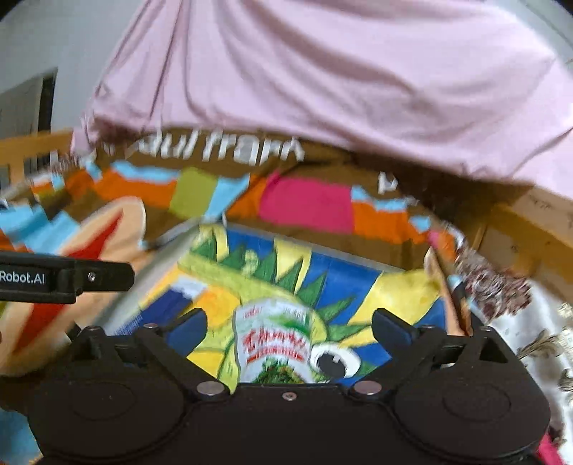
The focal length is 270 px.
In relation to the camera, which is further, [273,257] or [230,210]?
[230,210]

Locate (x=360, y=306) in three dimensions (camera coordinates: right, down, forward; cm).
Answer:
(8.6, 7.2, 31.5)

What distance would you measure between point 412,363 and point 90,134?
0.809 metres

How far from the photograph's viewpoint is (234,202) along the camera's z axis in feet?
1.300

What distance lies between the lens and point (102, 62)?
2.220ft

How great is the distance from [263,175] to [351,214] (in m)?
0.152

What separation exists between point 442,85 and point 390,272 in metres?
0.376

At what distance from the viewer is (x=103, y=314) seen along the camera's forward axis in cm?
22.0

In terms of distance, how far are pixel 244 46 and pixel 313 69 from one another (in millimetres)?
214

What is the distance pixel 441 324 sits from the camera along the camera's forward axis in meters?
0.254

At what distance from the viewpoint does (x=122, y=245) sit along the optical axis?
1.021 feet

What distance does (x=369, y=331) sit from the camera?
28.3cm

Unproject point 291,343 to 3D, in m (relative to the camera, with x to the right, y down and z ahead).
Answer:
(0.001, 0.088, 0.234)

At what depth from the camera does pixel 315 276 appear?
34.1 centimetres

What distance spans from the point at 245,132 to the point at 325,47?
10.17 inches

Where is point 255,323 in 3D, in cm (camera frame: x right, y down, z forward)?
(-3.5, 7.6, 25.8)

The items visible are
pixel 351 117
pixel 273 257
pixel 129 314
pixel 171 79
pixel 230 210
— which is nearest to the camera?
pixel 129 314

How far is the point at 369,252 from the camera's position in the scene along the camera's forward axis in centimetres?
37.2

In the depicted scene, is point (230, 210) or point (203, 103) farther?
point (203, 103)

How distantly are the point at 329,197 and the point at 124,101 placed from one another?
61.4cm

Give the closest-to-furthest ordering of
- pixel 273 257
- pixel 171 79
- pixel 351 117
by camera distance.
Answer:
pixel 273 257 < pixel 351 117 < pixel 171 79

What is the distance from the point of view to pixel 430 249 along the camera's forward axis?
0.389 metres
